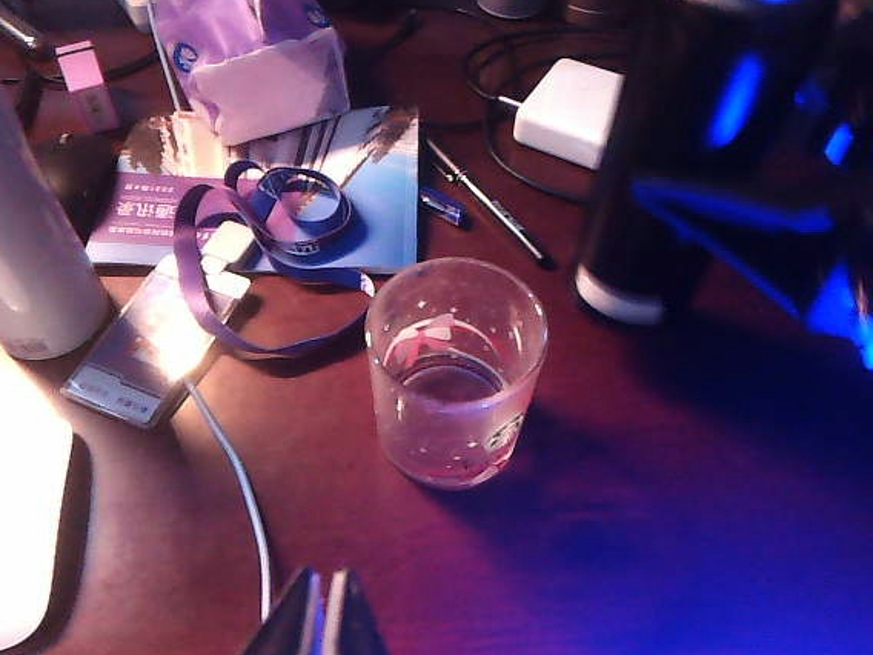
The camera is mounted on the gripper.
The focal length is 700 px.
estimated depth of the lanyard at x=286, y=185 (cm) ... 46.1
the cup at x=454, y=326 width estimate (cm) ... 7.0
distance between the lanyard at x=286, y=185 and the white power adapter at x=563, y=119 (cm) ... 19.4
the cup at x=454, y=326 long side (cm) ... 11.2
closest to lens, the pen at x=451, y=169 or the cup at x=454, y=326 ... cup
